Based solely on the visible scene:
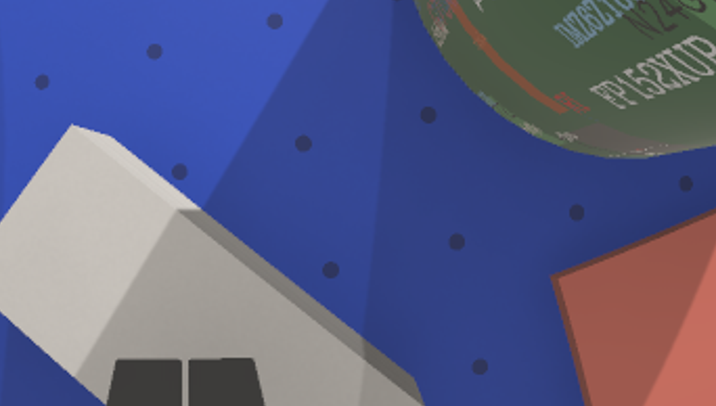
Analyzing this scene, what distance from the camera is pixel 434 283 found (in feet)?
0.41

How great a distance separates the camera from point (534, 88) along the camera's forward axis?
0.10m

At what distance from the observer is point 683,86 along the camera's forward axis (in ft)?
0.22

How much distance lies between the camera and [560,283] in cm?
12.2

